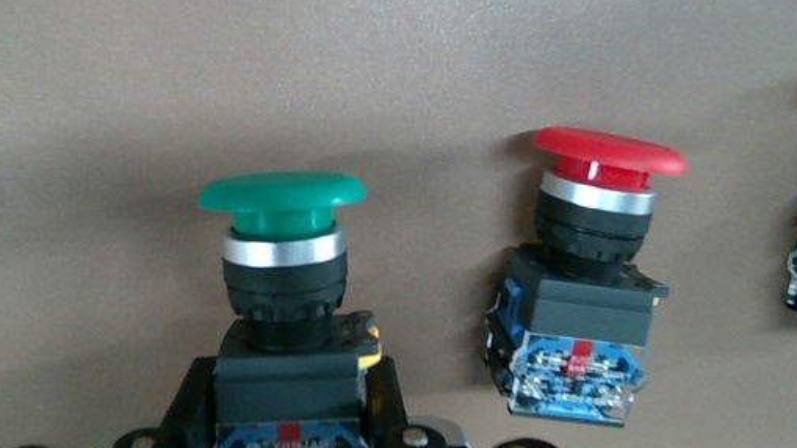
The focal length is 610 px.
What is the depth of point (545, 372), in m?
0.160
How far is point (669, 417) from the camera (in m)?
0.191
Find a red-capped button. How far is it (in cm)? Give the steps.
Location: (613, 162)
Edges: (602, 187), (614, 135)
Apparent size = sqrt((614 - 602)^2 + (187 - 135)^2) = 53 px
Physical size: about 1.4 cm
Distance from the camera = focal length * physical size / apparent size = 610 * 1.4 / 53 = 16.1 cm
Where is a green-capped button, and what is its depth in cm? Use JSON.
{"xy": [277, 205], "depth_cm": 13.5}
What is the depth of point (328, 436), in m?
0.135
